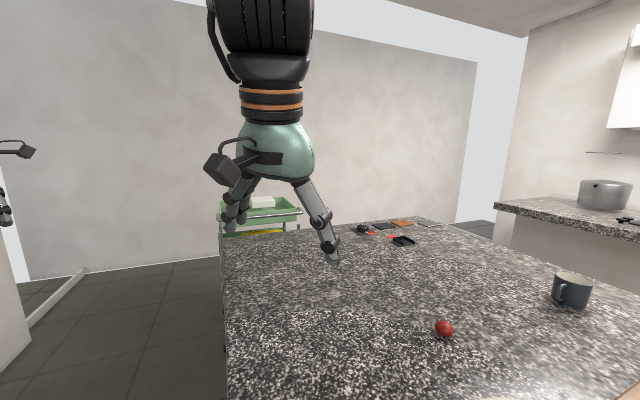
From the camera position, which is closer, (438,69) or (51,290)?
(51,290)

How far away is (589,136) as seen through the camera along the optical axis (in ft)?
8.897

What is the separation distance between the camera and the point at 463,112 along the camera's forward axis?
14.764ft

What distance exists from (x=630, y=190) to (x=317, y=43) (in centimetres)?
365.5

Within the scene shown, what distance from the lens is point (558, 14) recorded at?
2785 mm

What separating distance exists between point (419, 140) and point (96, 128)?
4.441 metres

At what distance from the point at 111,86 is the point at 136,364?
105.53 inches

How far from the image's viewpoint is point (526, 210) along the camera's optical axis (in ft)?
7.922

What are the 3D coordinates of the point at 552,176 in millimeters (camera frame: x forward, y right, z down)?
(3038, 2880, -291)

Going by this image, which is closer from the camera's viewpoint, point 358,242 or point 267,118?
point 267,118

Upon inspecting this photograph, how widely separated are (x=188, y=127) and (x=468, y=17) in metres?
3.559

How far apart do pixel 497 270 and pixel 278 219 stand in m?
1.293

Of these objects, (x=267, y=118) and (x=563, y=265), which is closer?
(x=267, y=118)

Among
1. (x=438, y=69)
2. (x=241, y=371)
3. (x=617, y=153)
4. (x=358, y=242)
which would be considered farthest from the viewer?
(x=438, y=69)

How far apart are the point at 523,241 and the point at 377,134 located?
2356 mm

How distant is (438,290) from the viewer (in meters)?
0.968

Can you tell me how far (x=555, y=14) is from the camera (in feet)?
9.141

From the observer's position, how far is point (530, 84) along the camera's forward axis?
3.187m

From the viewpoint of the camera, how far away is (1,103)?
7.646 ft

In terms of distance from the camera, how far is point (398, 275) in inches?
42.35

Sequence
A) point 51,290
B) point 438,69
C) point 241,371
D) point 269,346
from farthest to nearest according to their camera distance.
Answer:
point 438,69
point 51,290
point 269,346
point 241,371

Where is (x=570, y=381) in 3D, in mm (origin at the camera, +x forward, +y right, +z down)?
(597, 610, 442)

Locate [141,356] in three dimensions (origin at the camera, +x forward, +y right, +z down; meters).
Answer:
(1.760, -1.281, 1.123)
